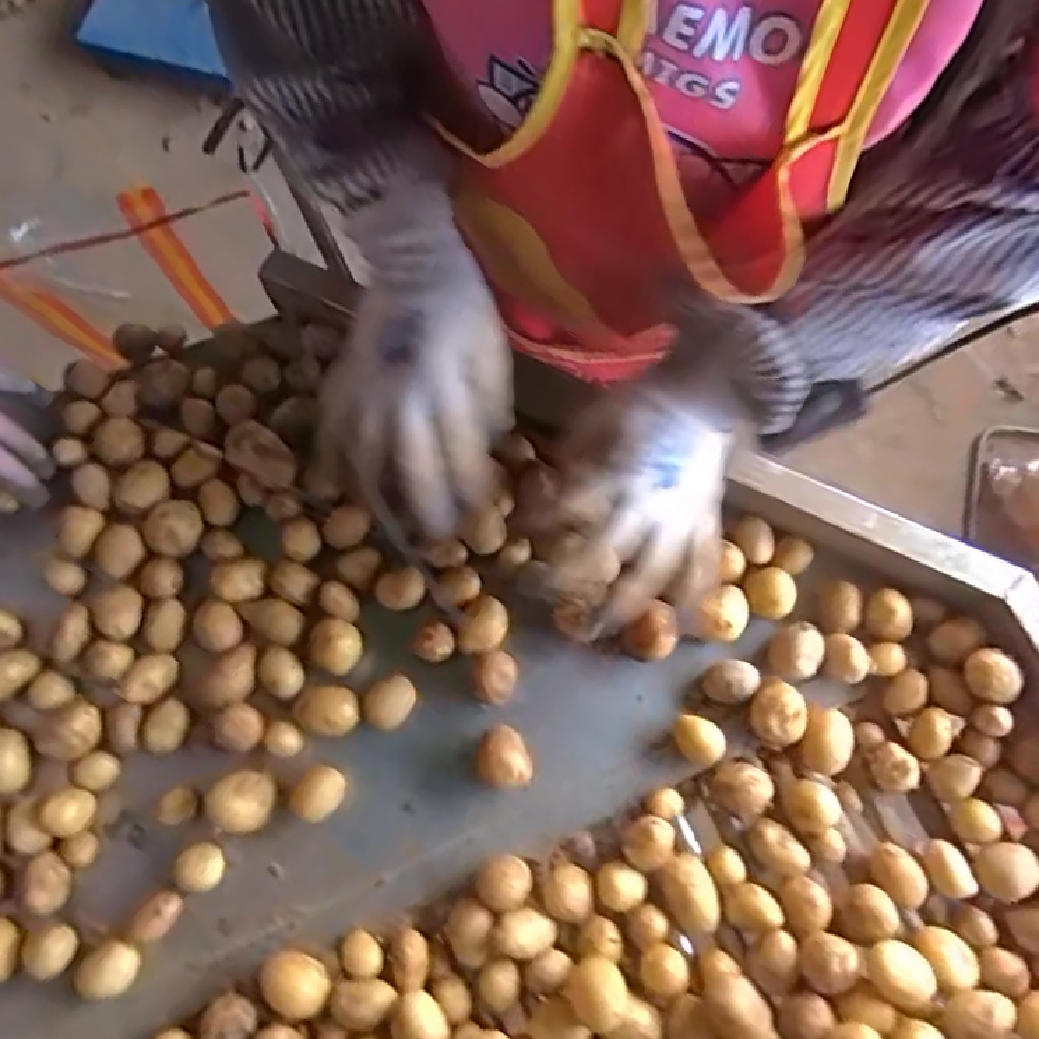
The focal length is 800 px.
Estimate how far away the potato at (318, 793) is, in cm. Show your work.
Opposite edges: (337, 769), (299, 819)
True size ≈ 3.9 cm
Size in the image = sqrt((337 - 299)^2 + (819 - 769)^2) = 63 px
Distance from the camera = focal length * true size / size in the image = 800 * 3.9 / 63 = 49.5 cm
